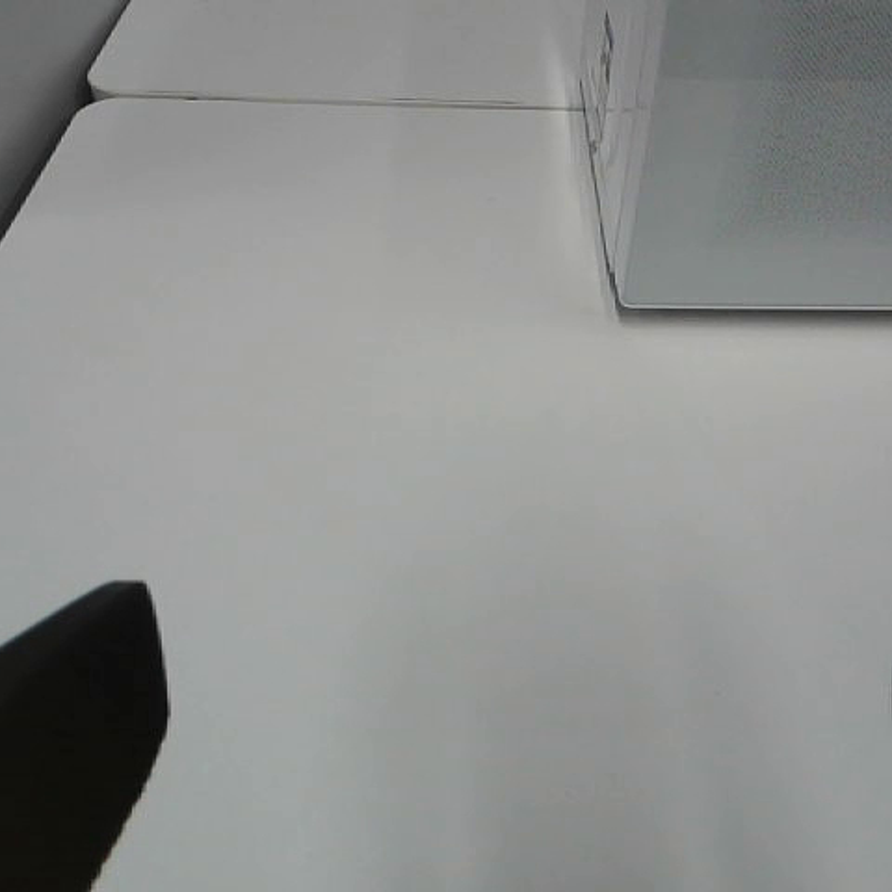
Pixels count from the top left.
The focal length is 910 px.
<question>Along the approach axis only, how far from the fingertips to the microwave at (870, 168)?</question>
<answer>~357 mm</answer>
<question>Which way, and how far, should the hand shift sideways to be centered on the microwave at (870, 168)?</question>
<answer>right by 170 mm</answer>
